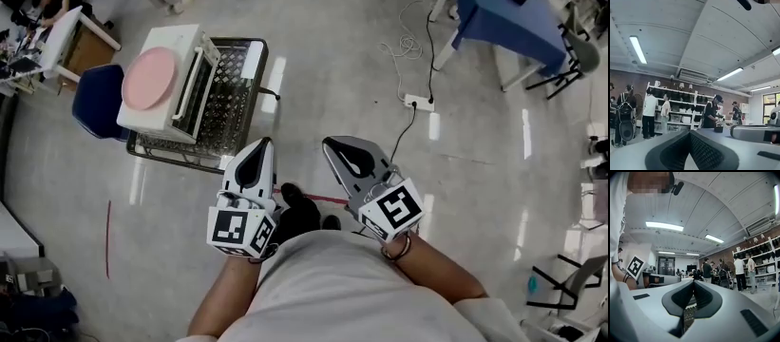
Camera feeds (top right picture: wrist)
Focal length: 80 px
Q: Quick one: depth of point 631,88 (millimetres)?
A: About 1540 millimetres.
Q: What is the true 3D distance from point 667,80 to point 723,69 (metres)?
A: About 2.590 metres.
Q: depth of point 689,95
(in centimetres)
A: About 321.5 centimetres.
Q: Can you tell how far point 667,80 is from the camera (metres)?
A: About 3.625 metres.
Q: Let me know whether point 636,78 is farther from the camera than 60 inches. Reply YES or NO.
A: YES.
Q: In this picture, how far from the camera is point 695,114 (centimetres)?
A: About 315.8 centimetres.
